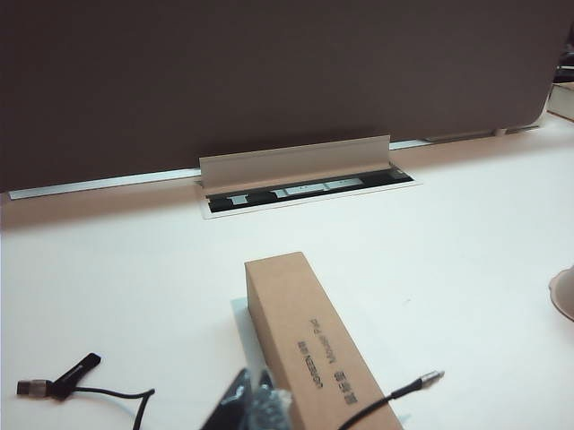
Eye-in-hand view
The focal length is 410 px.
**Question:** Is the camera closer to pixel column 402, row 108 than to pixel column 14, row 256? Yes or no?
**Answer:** no

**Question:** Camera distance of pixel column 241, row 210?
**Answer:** 66.8 cm

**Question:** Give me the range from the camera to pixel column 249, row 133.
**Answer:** 74.7 cm

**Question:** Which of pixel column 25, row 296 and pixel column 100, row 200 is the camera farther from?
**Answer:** pixel column 100, row 200

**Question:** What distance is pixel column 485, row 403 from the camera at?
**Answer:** 37.4 cm

